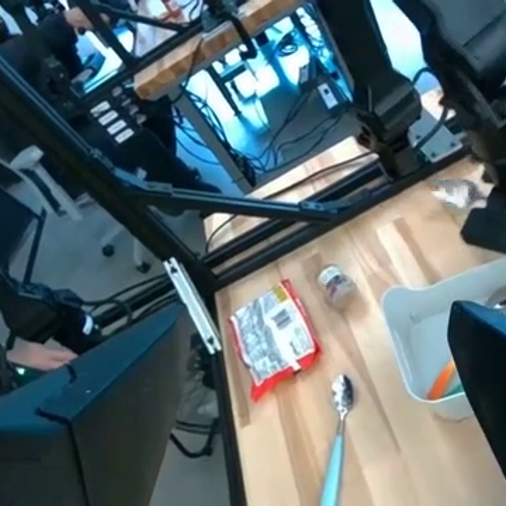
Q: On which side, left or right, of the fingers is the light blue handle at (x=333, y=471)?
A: Right
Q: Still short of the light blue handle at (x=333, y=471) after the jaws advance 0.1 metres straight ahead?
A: Yes
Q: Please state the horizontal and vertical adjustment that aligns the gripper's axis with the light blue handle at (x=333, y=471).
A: 0.042 metres right / 0.341 metres down
